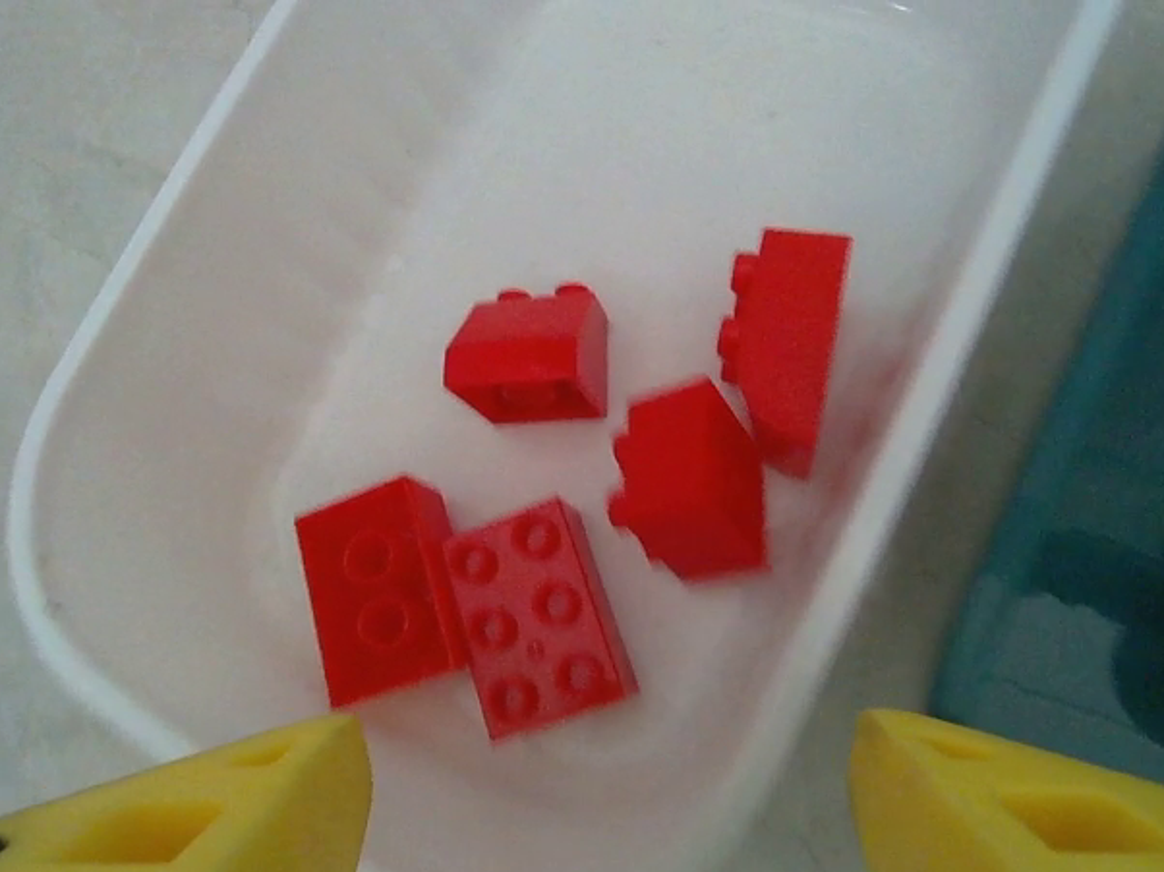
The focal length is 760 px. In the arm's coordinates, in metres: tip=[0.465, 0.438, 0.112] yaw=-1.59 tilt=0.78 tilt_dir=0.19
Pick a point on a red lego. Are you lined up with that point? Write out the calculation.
Red lego: pixel (550, 662)
Spot straight below the gripper: (680, 728)
Offset right in the image ≈ -0.025 m
Offset up in the image ≈ 0.015 m
Image right, in the arm's axes = (cos(yaw), sin(yaw)) = (cos(-1.59), sin(-1.59)) = (-0.019, -1.000)
Image up, in the arm's axes = (-sin(yaw), cos(yaw)) = (1.000, -0.019)
Move = offset right × image right + offset up × image up = -0.025 × (-0.019, -1.000) + 0.015 × (1.000, -0.019) = (0.015, 0.025) m
Goal = tip + move = (0.465, 0.438) + (0.015, 0.025) = (0.480, 0.463) m
Length of the move = √(0.015² + 0.025²) = 0.029 m
Lined up (within 0.02 m)? 0.029 ≥ 0.02, so no
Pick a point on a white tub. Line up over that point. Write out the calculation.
White tub: pixel (407, 159)
Spot straight below the gripper: (680, 728)
Offset right in the image ≈ -0.069 m
Offset up in the image ≈ 0.152 m
Image right, in the arm's axes = (cos(yaw), sin(yaw)) = (cos(-1.59), sin(-1.59)) = (-0.019, -1.000)
Image up, in the arm's axes = (-sin(yaw), cos(yaw)) = (1.000, -0.019)
Move = offset right × image right + offset up × image up = -0.069 × (-0.019, -1.000) + 0.152 × (1.000, -0.019) = (0.153, 0.066) m
Goal = tip + move = (0.465, 0.438) + (0.153, 0.066) = (0.618, 0.504) m
Length of the move = √(0.153² + 0.066²) = 0.167 m
Lined up already (within 0.02 m)? 0.167 ≥ 0.02, so no
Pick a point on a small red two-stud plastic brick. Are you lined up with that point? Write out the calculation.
Small red two-stud plastic brick: pixel (691, 501)
Spot straight below the gripper: (680, 728)
Offset right in the image ≈ 0.008 m
Offset up in the image ≈ 0.044 m
Image right, in the arm's axes = (cos(yaw), sin(yaw)) = (cos(-1.59), sin(-1.59)) = (-0.019, -1.000)
Image up, in the arm's axes = (-sin(yaw), cos(yaw)) = (1.000, -0.019)
Move = offset right × image right + offset up × image up = 0.008 × (-0.019, -1.000) + 0.044 × (1.000, -0.019) = (0.044, -0.009) m
Goal = tip + move = (0.465, 0.438) + (0.044, -0.009) = (0.509, 0.429) m
Length of the move = √(0.044² + (-0.009)²) = 0.045 m
Lined up (within 0.02 m)? 0.045 ≥ 0.02, so no
